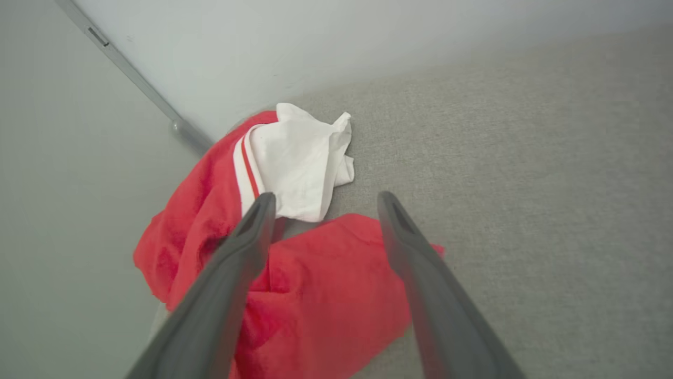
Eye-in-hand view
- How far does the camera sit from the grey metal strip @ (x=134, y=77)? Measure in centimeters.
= 49
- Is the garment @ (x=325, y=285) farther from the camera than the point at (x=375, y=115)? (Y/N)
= N
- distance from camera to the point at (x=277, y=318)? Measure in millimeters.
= 149
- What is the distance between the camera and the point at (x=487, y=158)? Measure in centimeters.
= 20
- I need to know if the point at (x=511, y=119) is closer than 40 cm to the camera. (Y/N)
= Y
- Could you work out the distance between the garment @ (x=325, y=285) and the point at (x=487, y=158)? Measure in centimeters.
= 16
